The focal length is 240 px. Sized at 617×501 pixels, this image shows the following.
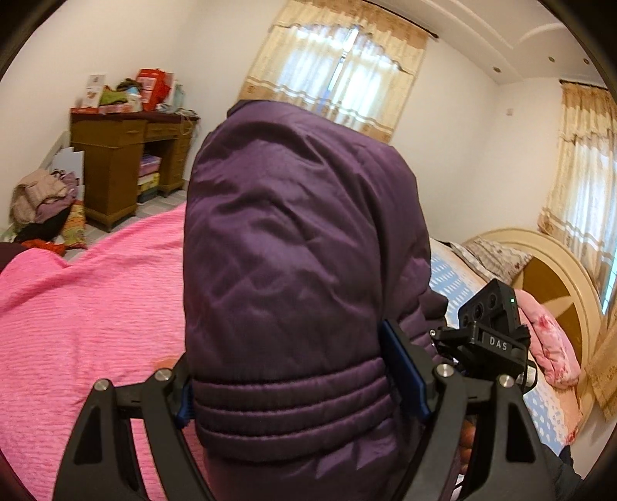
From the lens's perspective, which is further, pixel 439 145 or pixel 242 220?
pixel 439 145

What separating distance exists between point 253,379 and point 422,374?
59 mm

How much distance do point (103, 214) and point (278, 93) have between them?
1.633 meters

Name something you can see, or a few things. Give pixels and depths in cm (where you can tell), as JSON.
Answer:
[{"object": "wooden desk", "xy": [123, 162], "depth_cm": 101.8}, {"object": "cream headboard", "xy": [555, 269]}, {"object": "thick purple padded jacket", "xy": [292, 246], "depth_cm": 7.5}]

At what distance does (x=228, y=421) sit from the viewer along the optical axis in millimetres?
61

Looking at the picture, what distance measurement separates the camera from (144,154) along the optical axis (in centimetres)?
136.8

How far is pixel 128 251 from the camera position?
290mm

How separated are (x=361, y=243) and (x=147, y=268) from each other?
312mm

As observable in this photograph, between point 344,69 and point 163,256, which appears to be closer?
point 163,256

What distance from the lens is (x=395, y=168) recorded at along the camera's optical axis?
4.10 inches

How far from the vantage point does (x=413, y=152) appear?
6.076 feet

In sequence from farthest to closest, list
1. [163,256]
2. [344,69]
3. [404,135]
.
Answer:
[404,135], [344,69], [163,256]

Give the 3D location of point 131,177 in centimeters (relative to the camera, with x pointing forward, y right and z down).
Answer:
(116.3, -109.2, -54.4)

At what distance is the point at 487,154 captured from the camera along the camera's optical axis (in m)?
1.590

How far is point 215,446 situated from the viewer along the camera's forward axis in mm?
60

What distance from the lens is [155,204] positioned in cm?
162.9

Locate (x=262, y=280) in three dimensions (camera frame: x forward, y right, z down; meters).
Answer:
(0.071, -0.012, 0.006)

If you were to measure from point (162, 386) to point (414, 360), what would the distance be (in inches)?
3.68
